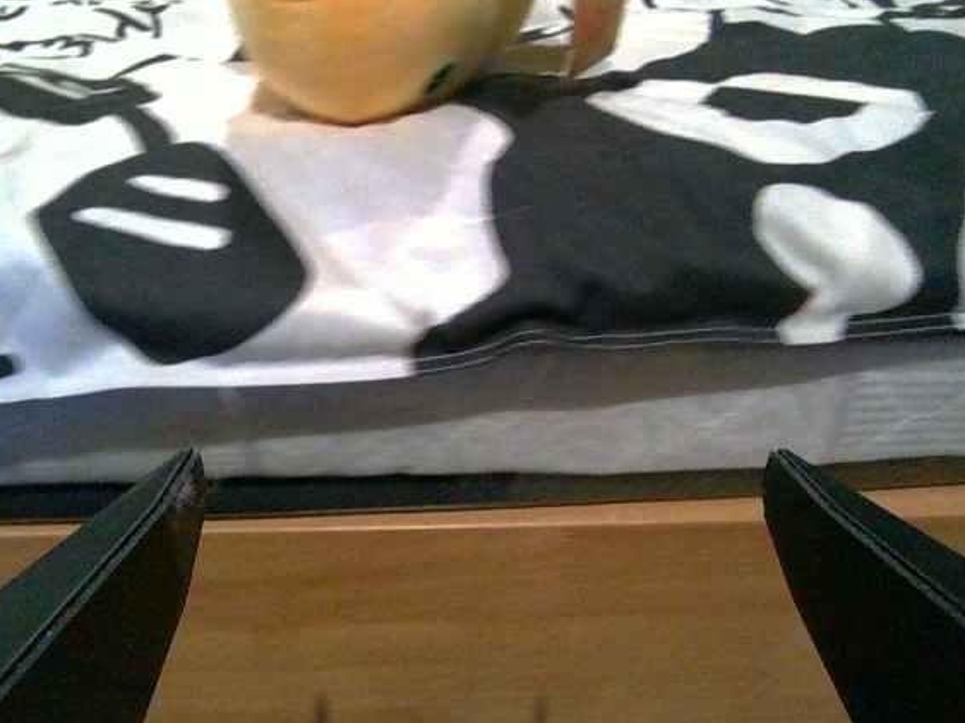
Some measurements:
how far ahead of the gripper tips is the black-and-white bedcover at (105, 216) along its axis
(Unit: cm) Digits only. 12.2
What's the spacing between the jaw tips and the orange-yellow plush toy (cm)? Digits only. 18.5
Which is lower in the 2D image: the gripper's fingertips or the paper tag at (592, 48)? the gripper's fingertips
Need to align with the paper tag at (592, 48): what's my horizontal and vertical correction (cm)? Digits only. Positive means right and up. (+6.7, +2.3)
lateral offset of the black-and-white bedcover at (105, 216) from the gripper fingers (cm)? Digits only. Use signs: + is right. -10.7
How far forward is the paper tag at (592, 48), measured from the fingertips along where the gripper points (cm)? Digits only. 25.1
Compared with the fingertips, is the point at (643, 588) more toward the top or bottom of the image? bottom
